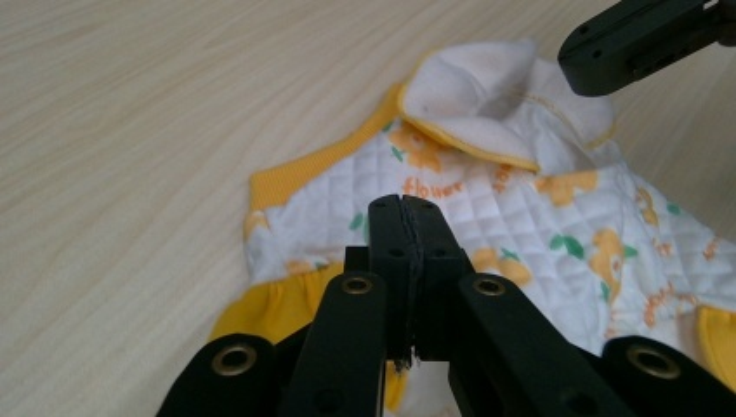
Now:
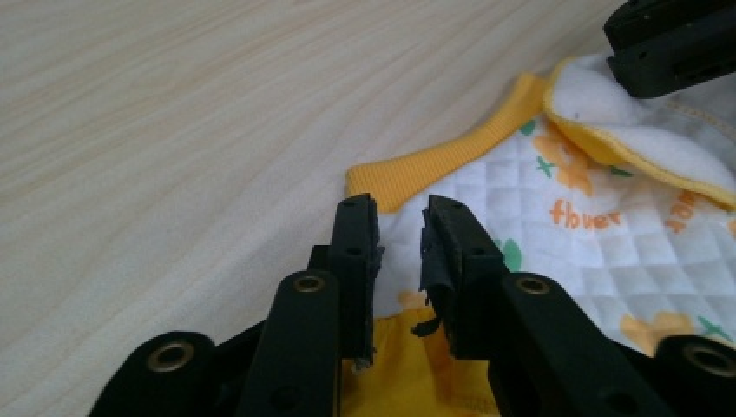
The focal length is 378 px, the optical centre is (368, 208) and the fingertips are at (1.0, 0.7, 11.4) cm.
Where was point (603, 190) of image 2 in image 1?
[450, 166]
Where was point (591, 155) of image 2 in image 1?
[437, 141]
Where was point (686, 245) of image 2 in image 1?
[505, 201]
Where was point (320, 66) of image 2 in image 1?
[228, 97]
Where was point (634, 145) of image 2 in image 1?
[456, 132]
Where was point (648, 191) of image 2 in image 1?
[482, 164]
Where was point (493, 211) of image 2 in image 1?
[358, 192]
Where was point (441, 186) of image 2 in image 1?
[319, 180]
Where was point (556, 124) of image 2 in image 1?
[407, 120]
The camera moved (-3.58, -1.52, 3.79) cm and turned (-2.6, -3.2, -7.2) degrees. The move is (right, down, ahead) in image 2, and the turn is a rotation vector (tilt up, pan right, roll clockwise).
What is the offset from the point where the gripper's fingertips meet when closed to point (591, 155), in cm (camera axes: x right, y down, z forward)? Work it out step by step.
Same point in image 1: (437, 141)
Lens distortion: small
Without the rotation = (437, 141) rotated by (2.6, 3.2, 7.2) degrees = (469, 133)
Disparity in x = 469 − 591 = -122 px
Pixels from centre = 469 − 368 = 101 px
Depth = (focal length × move right − pixels from centre × move ahead) ÷ disparity = (378 × (-3.58) − 101 × 3.79) ÷ (-122) = (-1353.24 − 382.79) ÷ (-122) = -1736.03 ÷ (-122) = 14.2 cm
Right of the camera = (x − centre x) × depth ÷ focal length = (591 − 368) × 14.2 ÷ 378 = 8.4 cm
Down from the camera = (y − centre y) × depth ÷ focal length = (155 − 208) × 14.2 ÷ 378 = -2.0 cm
From the fingertips = (right, down, depth) − fingertips = (8.4, -2.0, 14.2) − (1.0, 0.7, 11.4) = (7.4, -2.7, 2.8) cm
Would the fingertips close on that exact spot? no
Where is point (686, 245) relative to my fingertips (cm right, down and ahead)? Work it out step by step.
Same point in image 1: (505, 201)
Lens distortion: small
Without the rotation = (505, 201) rotated by (2.6, 3.2, 7.2) degrees = (530, 202)
Disparity in x = 530 − 686 = -156 px
Pixels from centre = 530 − 368 = 162 px
Depth = (focal length × move right − pixels from centre × move ahead) ÷ disparity = (378 × (-3.58) − 162 × 3.79) ÷ (-156) = (-1353.24 − 613.98) ÷ (-156) = -1967.22 ÷ (-156) = 12.6 cm
Right of the camera = (x − centre x) × depth ÷ focal length = (686 − 368) × 12.6 ÷ 378 = 10.6 cm
Down from the camera = (y − centre y) × depth ÷ focal length = (245 − 208) × 12.6 ÷ 378 = 1.2 cm
From the fingertips = (right, down, depth) − fingertips = (10.6, 1.2, 12.6) − (1.0, 0.7, 11.4) = (9.6, 0.5, 1.2) cm
Would the fingertips close on that exact spot? no
